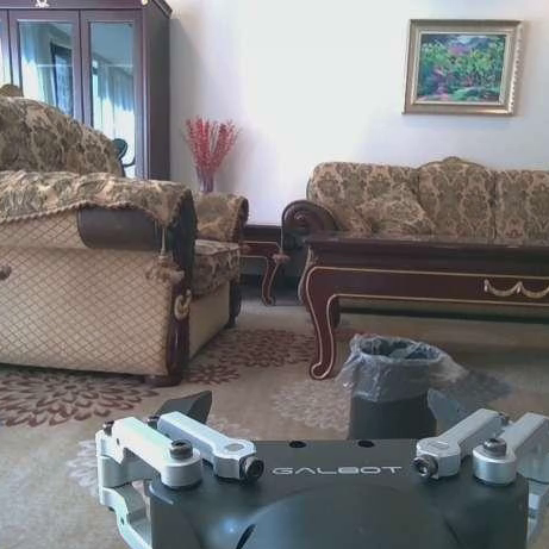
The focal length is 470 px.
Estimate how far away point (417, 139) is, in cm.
341.9
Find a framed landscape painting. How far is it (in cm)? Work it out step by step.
Pixel: (462, 64)
Edges: (407, 65), (520, 68)
Size in pixels = sqrt((520 - 407)^2 + (68 - 65)^2) = 113 px
Physical size: about 78.4 cm
Depth = focal length * physical size / size in pixels = 470 * 78.4 / 113 = 326.1 cm
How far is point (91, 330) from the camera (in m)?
1.480
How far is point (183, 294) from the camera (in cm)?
152.2
